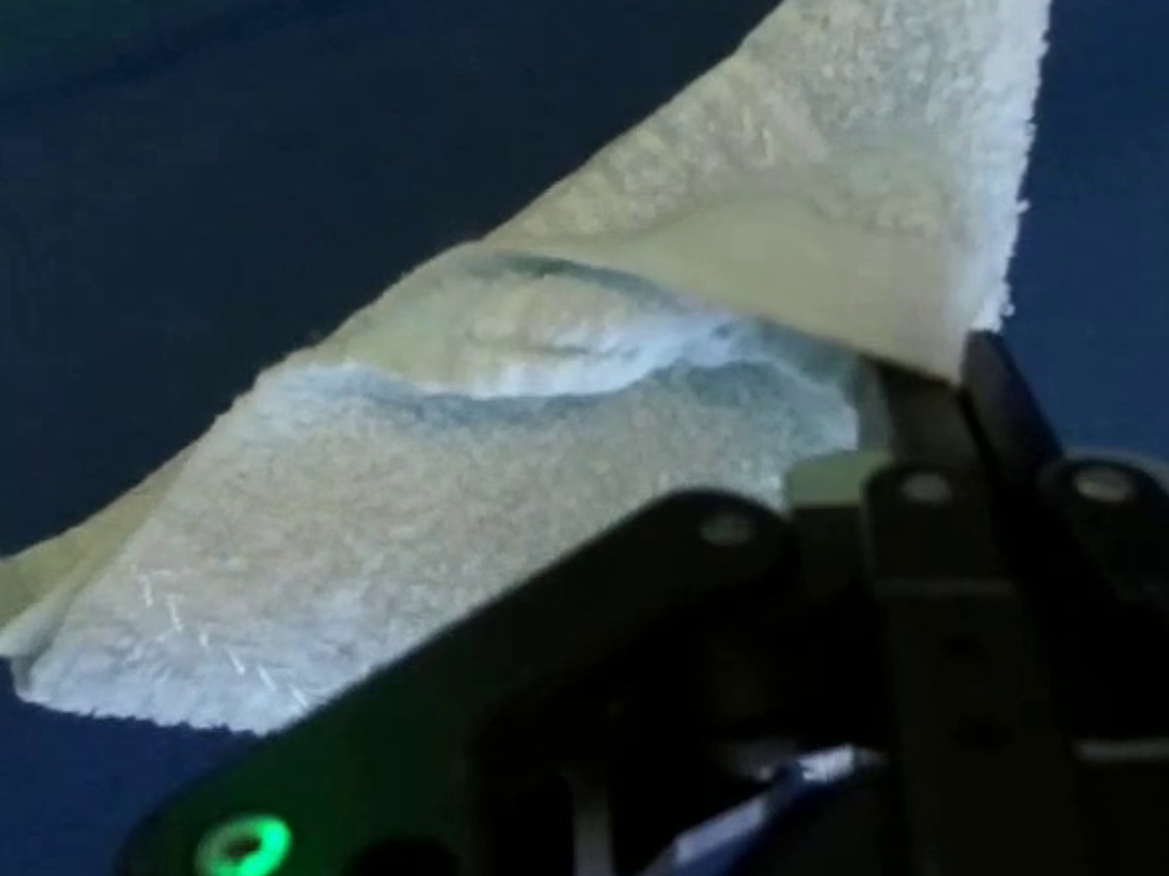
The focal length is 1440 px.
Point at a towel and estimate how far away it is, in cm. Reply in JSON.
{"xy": [904, 67], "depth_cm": 18.1}
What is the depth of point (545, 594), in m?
0.112
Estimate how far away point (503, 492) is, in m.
0.200
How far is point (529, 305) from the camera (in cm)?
18.7
